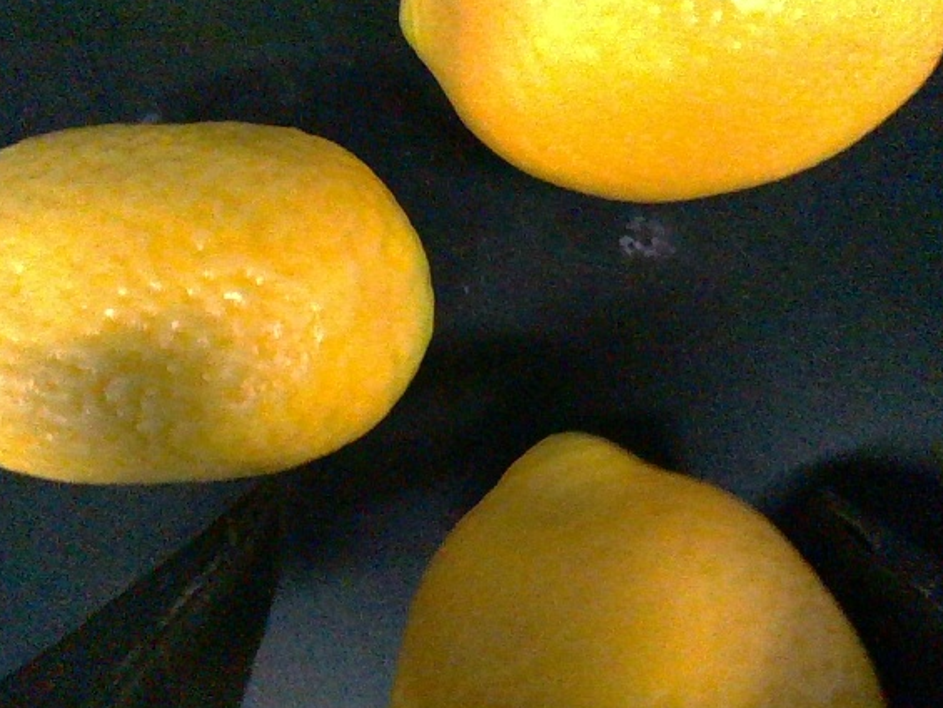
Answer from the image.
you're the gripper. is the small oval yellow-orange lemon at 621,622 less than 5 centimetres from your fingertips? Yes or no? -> yes
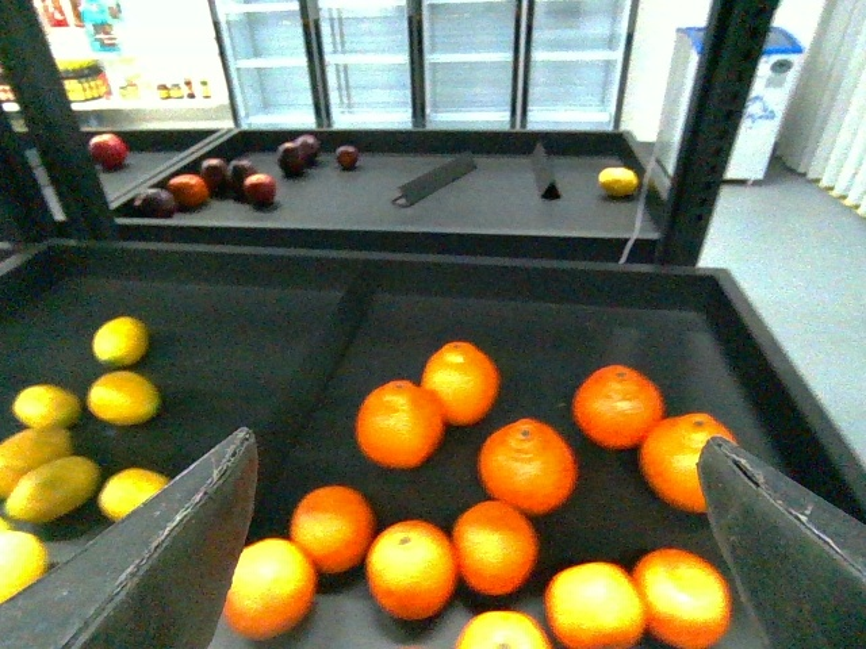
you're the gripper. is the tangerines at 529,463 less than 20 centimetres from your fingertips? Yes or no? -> no
